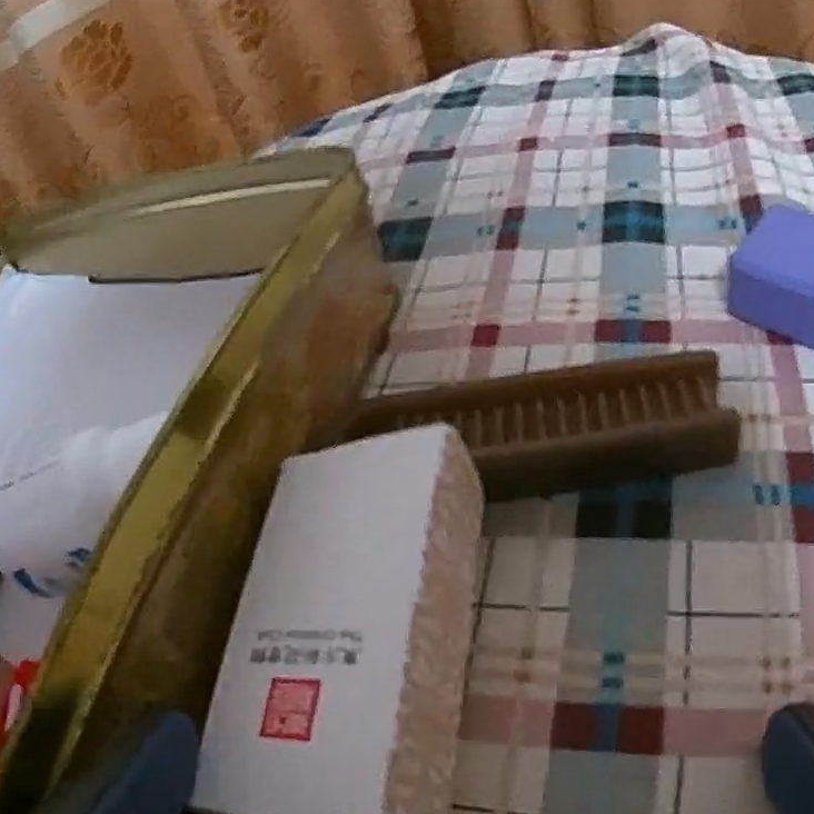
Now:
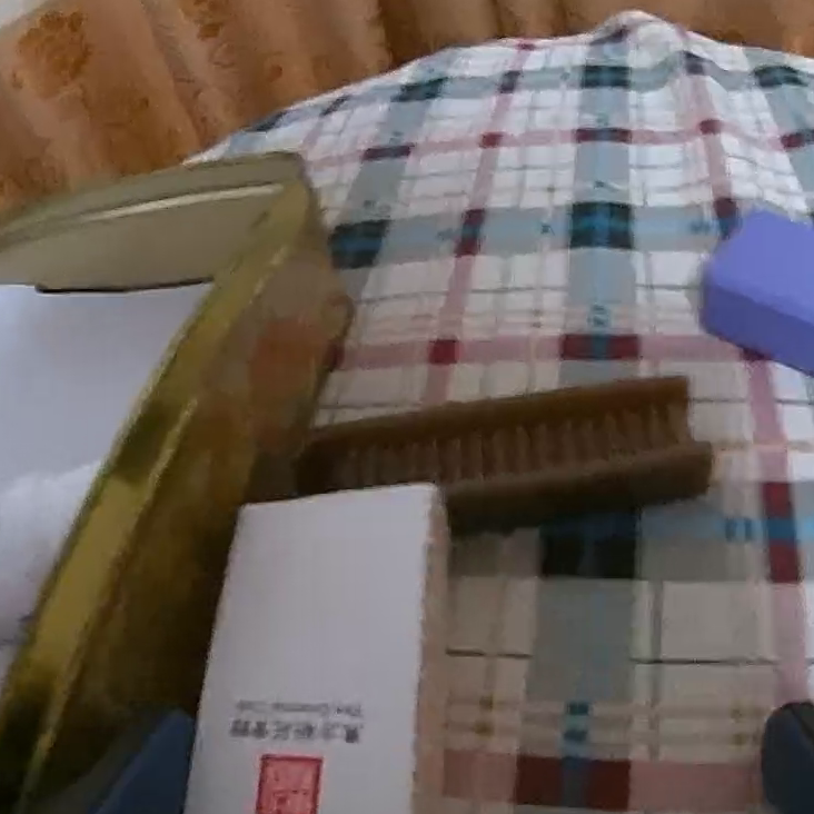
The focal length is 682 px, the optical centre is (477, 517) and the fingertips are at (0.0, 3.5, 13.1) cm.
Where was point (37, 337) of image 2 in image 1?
[88, 323]
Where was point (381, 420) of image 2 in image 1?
[427, 394]
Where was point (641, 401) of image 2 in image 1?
[670, 375]
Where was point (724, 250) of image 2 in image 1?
[749, 241]
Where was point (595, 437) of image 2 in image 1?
[627, 406]
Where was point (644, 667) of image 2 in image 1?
[678, 619]
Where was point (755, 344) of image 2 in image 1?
[780, 328]
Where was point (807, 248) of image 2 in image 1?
out of view
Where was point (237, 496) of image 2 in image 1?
[287, 454]
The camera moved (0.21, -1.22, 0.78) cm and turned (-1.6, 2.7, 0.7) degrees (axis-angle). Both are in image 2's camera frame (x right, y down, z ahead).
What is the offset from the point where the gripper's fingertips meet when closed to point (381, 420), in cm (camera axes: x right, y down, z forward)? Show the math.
In image 1: (427, 394)
Lens distortion: small
Without the rotation = (427, 394) rotated by (1.6, -2.7, -0.7) degrees = (393, 374)
Disparity in y = 374 − 420 = -46 px
Pixels from centre = 374 − 517 = -143 px
Depth = (focal length × move down − pixels from centre × move ahead) ÷ disparity = (682 × (-1.22) − (-143) × 0.78) ÷ (-46) = (-832.04 − (-111.54)) ÷ (-46) = -720.5 ÷ (-46) = 15.7 cm
Right of the camera = (x − centre x) × depth ÷ focal length = (381 − 477) × 15.7 ÷ 682 = -2.2 cm
Down from the camera = (y − centre y) × depth ÷ focal length = (420 − 517) × 15.7 ÷ 682 = -2.2 cm
Offset = (right, down, depth) − fingertips = (-2.2, -2.2, 15.7) − (0.0, 3.5, 13.1) = (-2.2, -5.7, 2.6) cm
Is that point where the fingertips would close? no
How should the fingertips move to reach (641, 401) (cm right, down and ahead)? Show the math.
In image 1: (670, 375)
Lens distortion: too large to triangulate
Depth by eye ≈ 14.1 cm
Right of the camera = (x − centre x) × depth ÷ focal length = (641 − 477) × 14.1 ÷ 682 = 3.4 cm
Down from the camera = (y − centre y) × depth ÷ focal length = (401 − 517) × 14.1 ÷ 682 = -2.4 cm
Offset = (right, down, depth) − fingertips = (3.4, -2.4, 14.1) − (0.0, 3.5, 13.1) = (3.4, -5.9, 1.0) cm
Is that point where the fingertips would close? no
